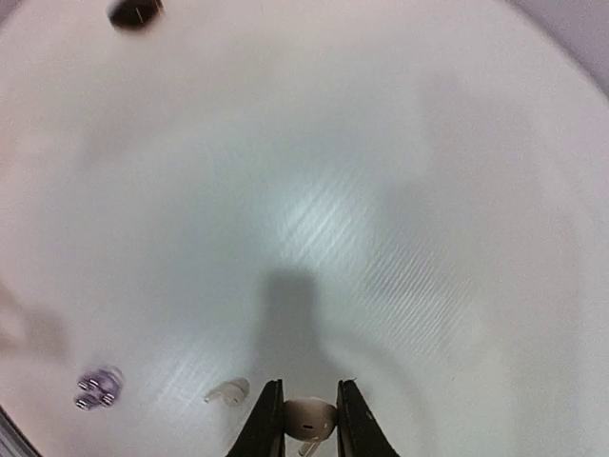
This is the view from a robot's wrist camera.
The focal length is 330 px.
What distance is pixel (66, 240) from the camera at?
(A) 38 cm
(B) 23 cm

(B) 23 cm

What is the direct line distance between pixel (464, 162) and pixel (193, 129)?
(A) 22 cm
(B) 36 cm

(A) 22 cm

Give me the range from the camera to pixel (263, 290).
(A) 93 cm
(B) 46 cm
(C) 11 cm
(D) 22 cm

(D) 22 cm

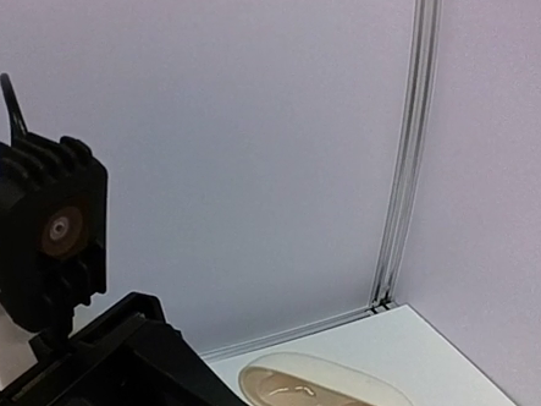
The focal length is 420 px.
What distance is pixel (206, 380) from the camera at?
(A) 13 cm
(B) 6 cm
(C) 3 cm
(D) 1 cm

(A) 13 cm

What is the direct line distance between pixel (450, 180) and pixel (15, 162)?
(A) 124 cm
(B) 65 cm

(B) 65 cm

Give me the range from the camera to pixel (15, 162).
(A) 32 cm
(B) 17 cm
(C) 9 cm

(C) 9 cm

